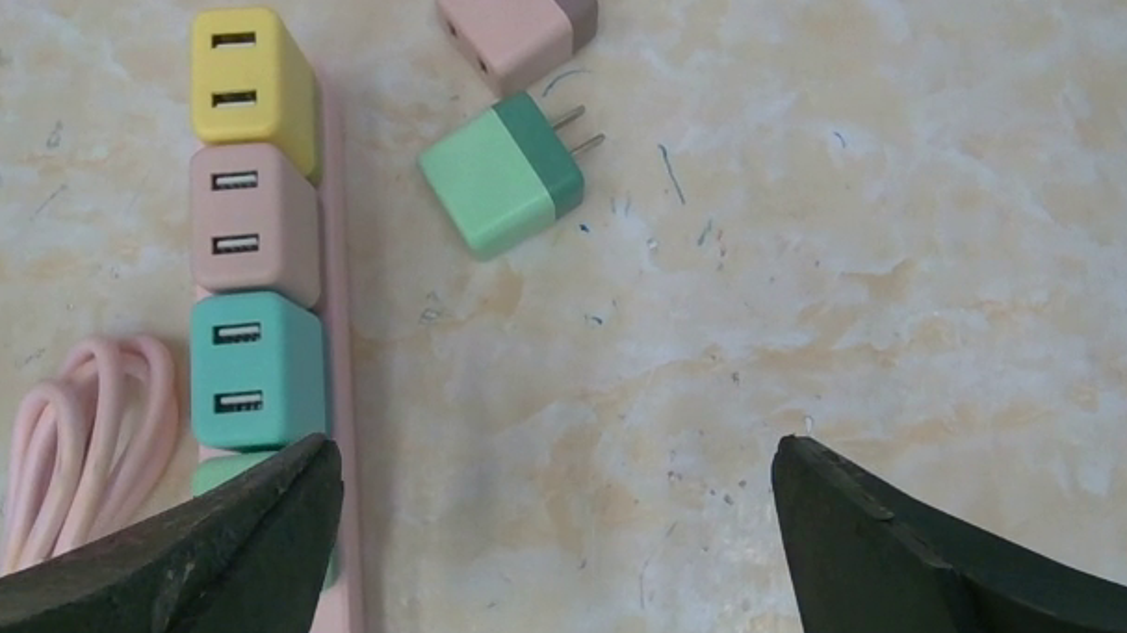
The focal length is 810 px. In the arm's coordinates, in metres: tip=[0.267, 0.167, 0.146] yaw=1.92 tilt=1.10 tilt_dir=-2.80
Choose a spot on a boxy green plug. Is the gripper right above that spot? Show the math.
Boxy green plug: at (504, 175)
Where the gripper would land: (560, 486)
Offset right in the picture ≈ -0.020 m
Offset up in the picture ≈ 0.100 m
Picture right, in the arm's axes = (cos(yaw), sin(yaw)) = (cos(1.92), sin(1.92)) = (-0.342, 0.940)
Picture up, in the arm's axes = (-sin(yaw), cos(yaw)) = (-0.940, -0.342)
Move = offset right · picture right + offset up · picture up = -0.020 · (-0.342, 0.940) + 0.100 · (-0.940, -0.342) = (-0.087, -0.053) m
New position = tip + move = (0.267, 0.167) + (-0.087, -0.053) = (0.180, 0.114) m
Length of the move = √((-0.087)² + (-0.053)²) = 0.102 m
Lined up (within 0.02 m)? 0.102 ≥ 0.02, so no
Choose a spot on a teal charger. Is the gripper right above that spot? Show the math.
Teal charger: at (257, 342)
Where the gripper would land: (560, 486)
Offset right in the picture ≈ -0.079 m
Offset up in the picture ≈ 0.032 m
Picture right, in the arm's axes = (cos(yaw), sin(yaw)) = (cos(1.92), sin(1.92)) = (-0.342, 0.940)
Picture up, in the arm's axes = (-sin(yaw), cos(yaw)) = (-0.940, -0.342)
Move = offset right · picture right + offset up · picture up = -0.079 · (-0.342, 0.940) + 0.032 · (-0.940, -0.342) = (-0.003, -0.085) m
New position = tip + move = (0.267, 0.167) + (-0.003, -0.085) = (0.264, 0.082) m
Length of the move = √((-0.003)² + (-0.085)²) = 0.085 m
Lined up (within 0.02 m)? 0.085 ≥ 0.02, so no
